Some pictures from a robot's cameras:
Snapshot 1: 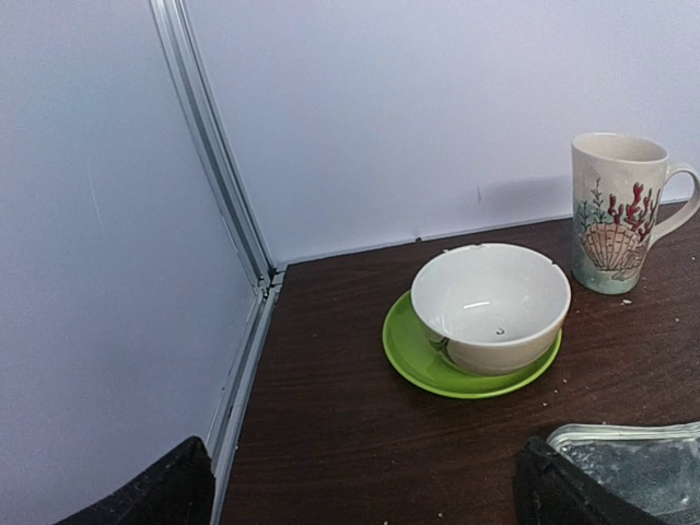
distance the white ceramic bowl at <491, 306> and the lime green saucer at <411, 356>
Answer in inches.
Best guess: 3.2 inches.
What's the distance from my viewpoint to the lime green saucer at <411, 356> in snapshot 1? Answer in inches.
That's 11.4 inches.
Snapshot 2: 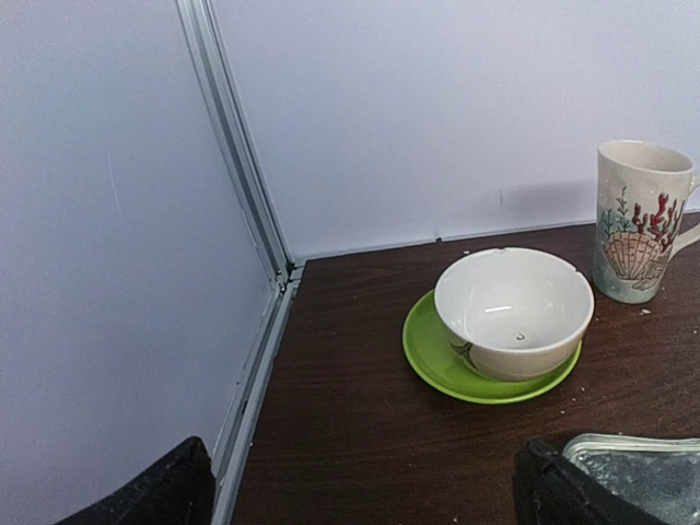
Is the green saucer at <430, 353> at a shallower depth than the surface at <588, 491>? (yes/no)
no
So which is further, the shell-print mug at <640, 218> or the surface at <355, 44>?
The surface at <355, 44> is the more distant one.
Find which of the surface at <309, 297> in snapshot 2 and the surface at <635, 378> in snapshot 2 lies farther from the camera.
That's the surface at <309, 297> in snapshot 2.
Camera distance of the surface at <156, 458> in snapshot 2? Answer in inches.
The surface at <156, 458> in snapshot 2 sits about 8.8 inches away.
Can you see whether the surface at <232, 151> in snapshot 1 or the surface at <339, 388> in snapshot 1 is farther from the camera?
The more distant is the surface at <232, 151> in snapshot 1.
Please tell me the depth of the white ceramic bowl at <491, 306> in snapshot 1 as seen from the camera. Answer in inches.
I'd say 11.8 inches.
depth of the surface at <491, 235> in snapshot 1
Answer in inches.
Looks like 17.8 inches.
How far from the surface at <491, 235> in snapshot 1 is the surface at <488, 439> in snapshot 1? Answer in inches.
About 11.5 inches apart.
